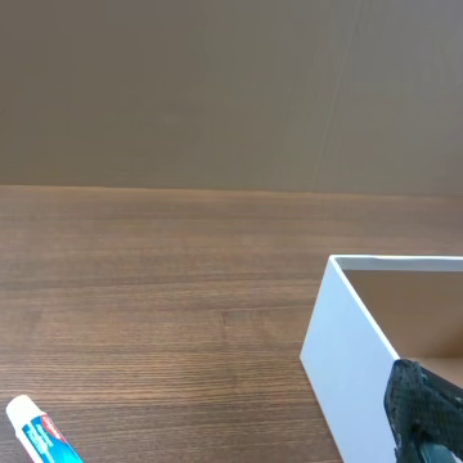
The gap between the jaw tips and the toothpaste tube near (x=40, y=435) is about 7.6 inches.
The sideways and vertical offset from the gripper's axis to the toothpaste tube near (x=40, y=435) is 3.4 inches to the left and 5.7 inches down.
